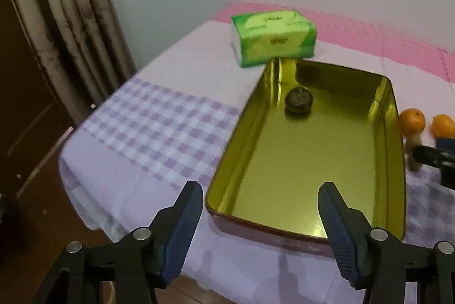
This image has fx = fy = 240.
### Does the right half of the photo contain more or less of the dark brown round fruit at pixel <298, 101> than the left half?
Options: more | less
more

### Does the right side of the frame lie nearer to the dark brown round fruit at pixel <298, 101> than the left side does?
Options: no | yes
yes

